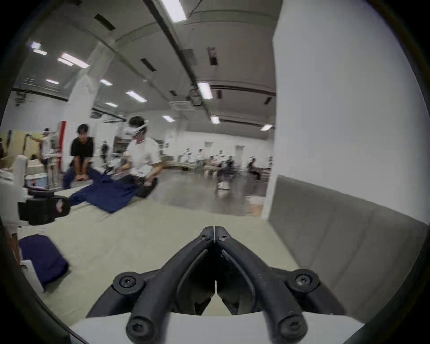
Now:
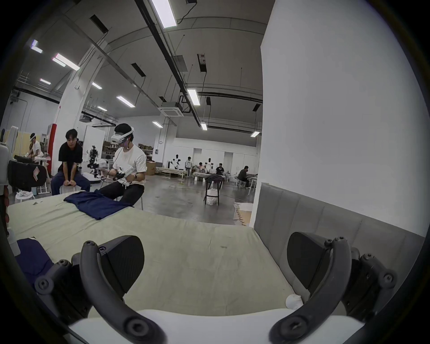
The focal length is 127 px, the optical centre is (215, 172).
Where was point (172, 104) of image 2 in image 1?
[183, 98]
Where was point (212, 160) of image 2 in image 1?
[223, 153]
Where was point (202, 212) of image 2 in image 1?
[214, 205]
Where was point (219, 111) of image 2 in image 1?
[230, 104]
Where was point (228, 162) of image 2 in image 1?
[240, 155]
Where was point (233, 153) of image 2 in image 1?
[244, 146]
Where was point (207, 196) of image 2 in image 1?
[219, 189]
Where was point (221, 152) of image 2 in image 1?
[232, 145]
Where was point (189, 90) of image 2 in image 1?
[200, 83]
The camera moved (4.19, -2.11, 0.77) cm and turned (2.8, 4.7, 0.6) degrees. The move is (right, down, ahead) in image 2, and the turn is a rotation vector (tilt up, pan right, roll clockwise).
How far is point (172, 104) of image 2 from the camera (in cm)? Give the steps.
Same point in image 1: (183, 98)
Lens distortion: too large to triangulate
Depth by eye ≈ 502.3 cm
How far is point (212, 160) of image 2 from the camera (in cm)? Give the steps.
Same point in image 1: (223, 153)
Lens distortion: small
Corrected for the turn = (223, 153) rotated by (-2.8, -4.7, -0.6) degrees = (212, 159)
Parallax in y = 159 - 160 = -1 px, too small to triangulate
Depth by eye ≈ 864.5 cm
